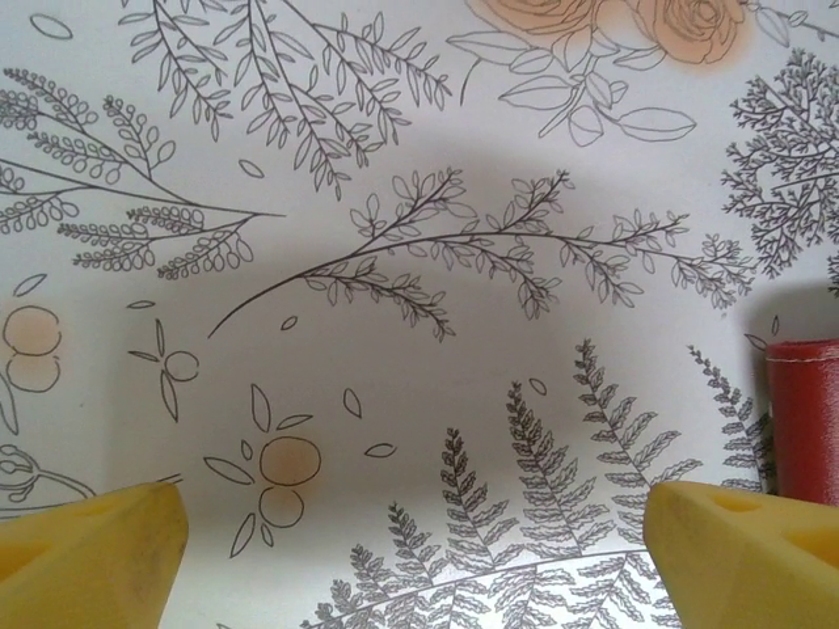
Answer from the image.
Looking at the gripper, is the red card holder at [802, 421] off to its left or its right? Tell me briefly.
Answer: Right, that's it.
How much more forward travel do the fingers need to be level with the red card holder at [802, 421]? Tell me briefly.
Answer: 28 millimetres from the fingertips.
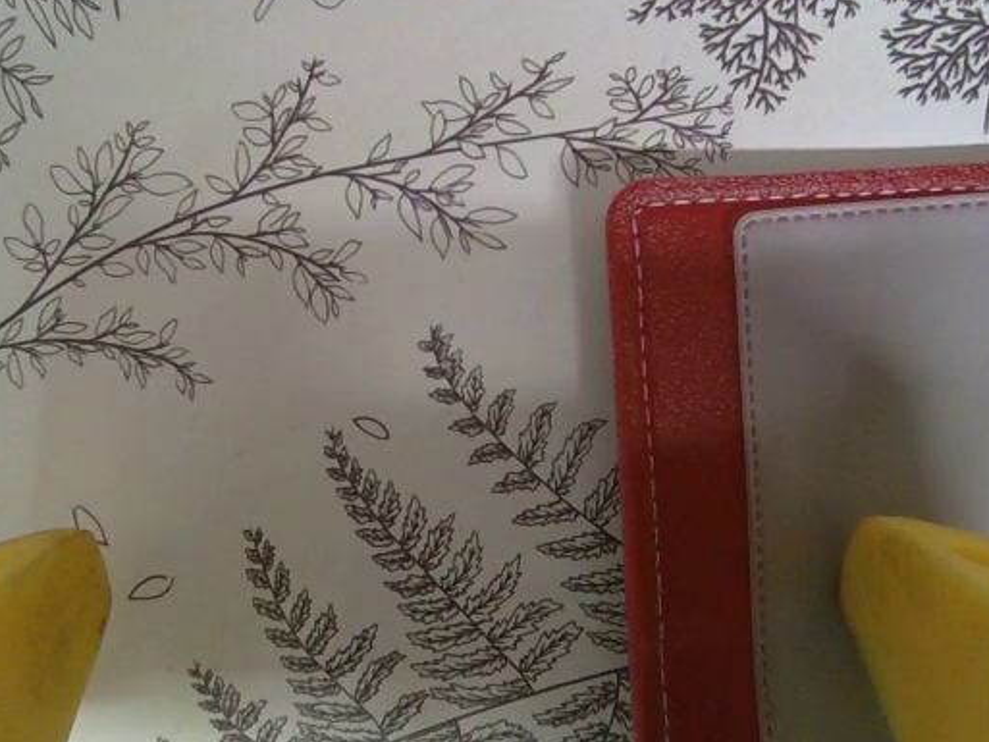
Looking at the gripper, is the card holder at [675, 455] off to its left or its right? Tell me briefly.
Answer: Right, that's it.
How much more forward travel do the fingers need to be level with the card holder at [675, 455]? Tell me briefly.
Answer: 6 millimetres from the fingertips.
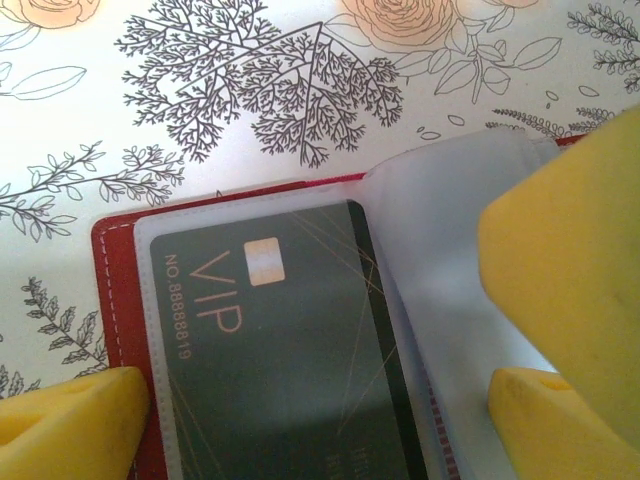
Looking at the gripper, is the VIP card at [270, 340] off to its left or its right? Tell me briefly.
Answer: Left, that's it.
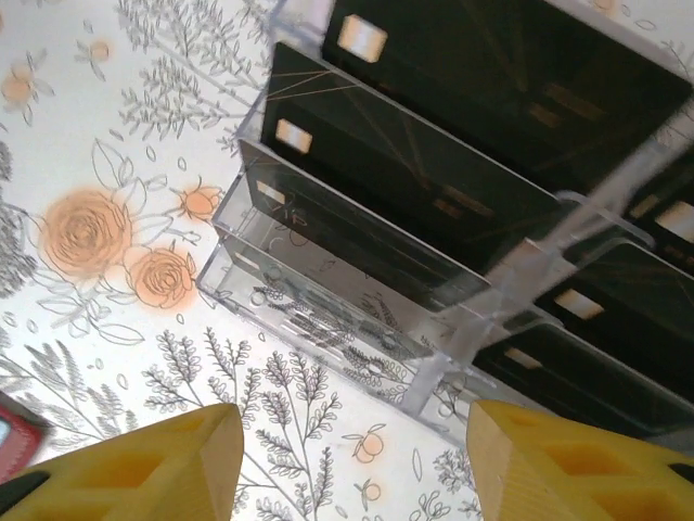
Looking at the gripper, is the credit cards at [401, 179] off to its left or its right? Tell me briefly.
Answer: Right, that's it.
